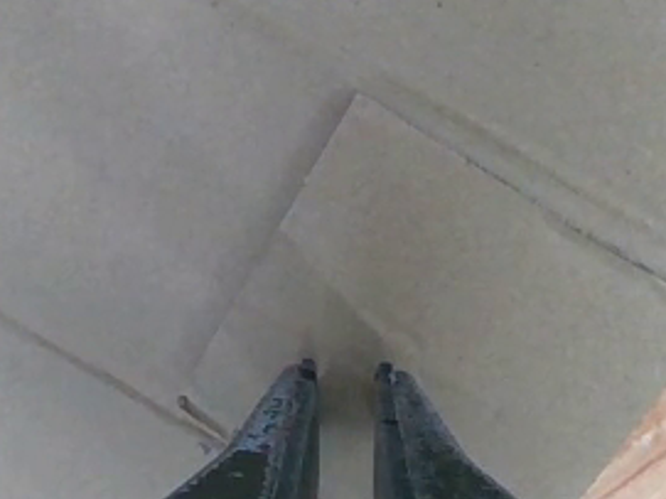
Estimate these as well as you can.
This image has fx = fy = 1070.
Between the spot at 448,492 and the spot at 129,114, the one that comes first in depth is the spot at 448,492.
The distance between the camera and the spot at 485,443 comes out to 15 centimeters.
A string stretched from the spot at 428,50 to the spot at 529,271 would measure 3 centimeters.
